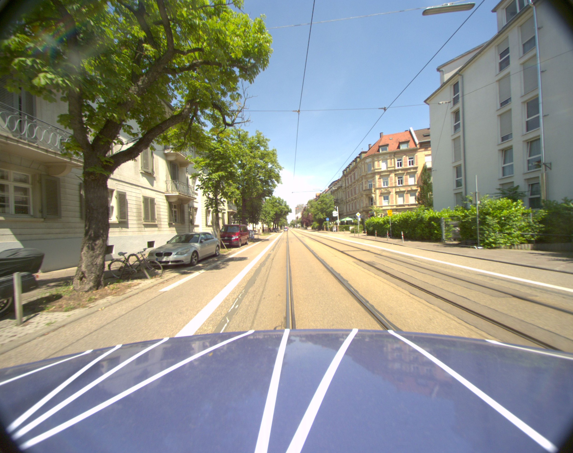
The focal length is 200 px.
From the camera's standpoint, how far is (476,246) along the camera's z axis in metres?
11.3

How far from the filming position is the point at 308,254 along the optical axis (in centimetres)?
1224

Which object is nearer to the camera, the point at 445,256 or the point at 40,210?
the point at 40,210

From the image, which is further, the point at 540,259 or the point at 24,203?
the point at 540,259

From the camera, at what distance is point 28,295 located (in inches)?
144

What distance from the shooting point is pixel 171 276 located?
7.54 m

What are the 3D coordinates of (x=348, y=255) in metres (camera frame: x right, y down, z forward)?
(3.31, 1.46, 10.89)

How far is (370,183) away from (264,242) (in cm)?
2973

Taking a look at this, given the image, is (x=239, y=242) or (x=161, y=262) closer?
(x=161, y=262)

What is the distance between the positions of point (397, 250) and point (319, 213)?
52.7 meters

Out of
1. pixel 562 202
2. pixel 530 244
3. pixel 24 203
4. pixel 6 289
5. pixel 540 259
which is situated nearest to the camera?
pixel 6 289

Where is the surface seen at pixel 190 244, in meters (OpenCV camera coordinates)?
(-4.51, 0.72, 9.39)

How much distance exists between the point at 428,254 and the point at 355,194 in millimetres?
40708

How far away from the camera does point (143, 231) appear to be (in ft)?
42.5

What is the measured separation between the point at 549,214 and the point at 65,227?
23.8 m

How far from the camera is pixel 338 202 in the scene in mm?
65310

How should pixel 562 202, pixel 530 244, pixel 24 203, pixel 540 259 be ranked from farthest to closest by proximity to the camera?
1. pixel 562 202
2. pixel 530 244
3. pixel 540 259
4. pixel 24 203

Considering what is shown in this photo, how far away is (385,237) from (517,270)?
46.3 feet

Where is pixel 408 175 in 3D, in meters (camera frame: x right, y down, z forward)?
(23.43, -10.18, 38.94)

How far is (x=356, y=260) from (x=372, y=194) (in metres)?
35.7

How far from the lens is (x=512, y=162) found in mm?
14907

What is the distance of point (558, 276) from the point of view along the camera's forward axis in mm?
6224

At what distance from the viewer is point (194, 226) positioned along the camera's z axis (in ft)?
66.0
